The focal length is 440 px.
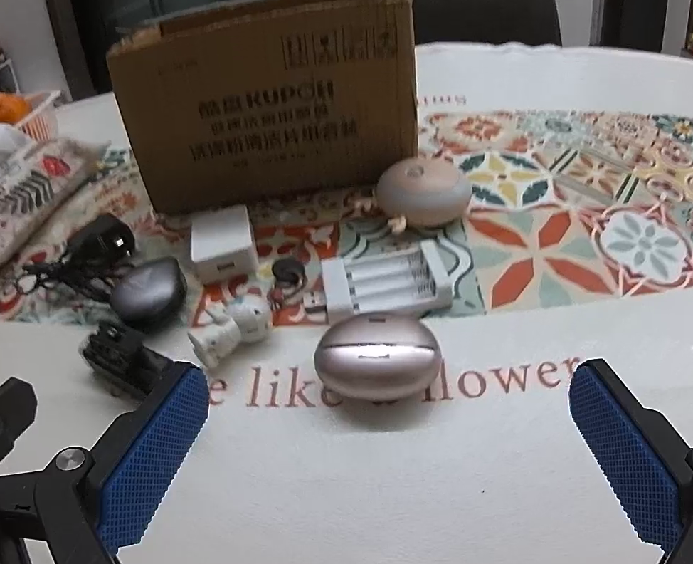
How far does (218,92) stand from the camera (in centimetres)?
28.5

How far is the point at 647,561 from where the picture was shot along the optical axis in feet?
0.431

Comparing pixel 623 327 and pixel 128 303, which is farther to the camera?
pixel 128 303

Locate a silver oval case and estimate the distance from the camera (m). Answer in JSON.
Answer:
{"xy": [377, 364], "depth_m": 0.202}

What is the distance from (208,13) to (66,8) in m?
1.639

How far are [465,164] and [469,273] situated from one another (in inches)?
5.46

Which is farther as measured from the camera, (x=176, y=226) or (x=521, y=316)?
(x=176, y=226)

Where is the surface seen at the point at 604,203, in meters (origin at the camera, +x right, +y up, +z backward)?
(0.208, 0.060, -0.306)

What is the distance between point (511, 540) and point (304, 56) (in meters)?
0.308

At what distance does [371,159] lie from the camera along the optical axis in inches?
13.29

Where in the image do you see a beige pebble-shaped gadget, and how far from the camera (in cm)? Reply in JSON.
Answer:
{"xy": [423, 189], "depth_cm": 29.4}

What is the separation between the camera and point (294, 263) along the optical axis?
0.294 meters

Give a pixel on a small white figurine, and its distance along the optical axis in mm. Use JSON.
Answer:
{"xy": [230, 327], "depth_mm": 236}

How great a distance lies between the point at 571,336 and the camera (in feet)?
0.745

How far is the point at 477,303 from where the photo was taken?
0.255 m

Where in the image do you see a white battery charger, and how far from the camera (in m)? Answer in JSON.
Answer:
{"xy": [383, 281], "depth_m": 0.268}

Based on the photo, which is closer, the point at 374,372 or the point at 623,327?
the point at 374,372

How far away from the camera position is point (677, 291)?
0.764ft

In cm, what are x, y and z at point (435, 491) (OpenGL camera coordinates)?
(3.8, -9.6, -18.1)

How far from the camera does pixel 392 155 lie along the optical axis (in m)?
0.337

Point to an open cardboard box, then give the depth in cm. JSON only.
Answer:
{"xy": [267, 112], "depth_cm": 30.1}

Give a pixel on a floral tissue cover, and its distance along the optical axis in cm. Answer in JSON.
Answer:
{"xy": [18, 189], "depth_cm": 35.3}

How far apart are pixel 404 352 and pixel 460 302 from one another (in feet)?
0.233
